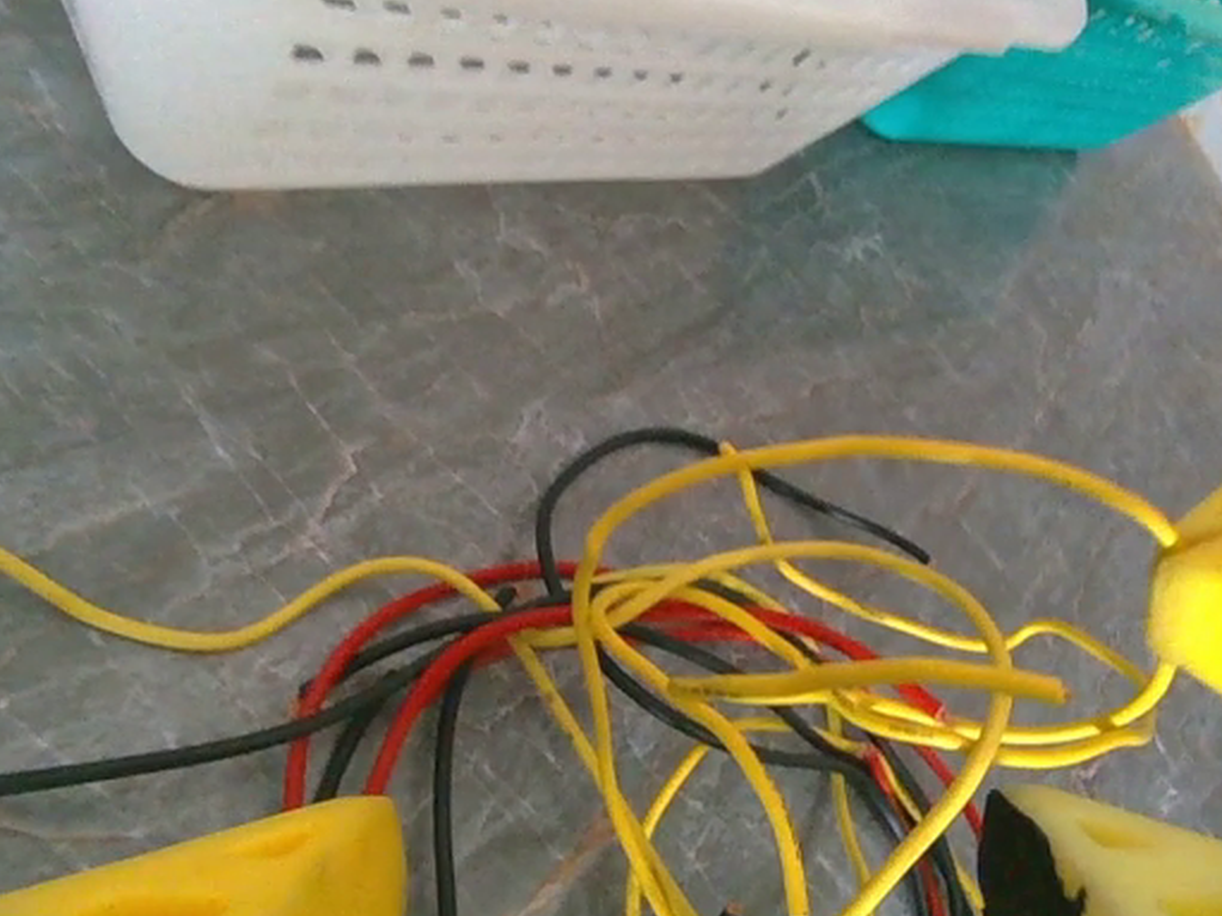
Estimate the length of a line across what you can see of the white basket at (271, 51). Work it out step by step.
Real span ≈ 19.3 cm
Opposite edges: (84, 51), (1000, 51)
Span in pixels = 1000 - 84 = 916 px
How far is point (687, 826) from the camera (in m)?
0.207
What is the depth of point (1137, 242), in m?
0.471
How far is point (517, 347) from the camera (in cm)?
23.9
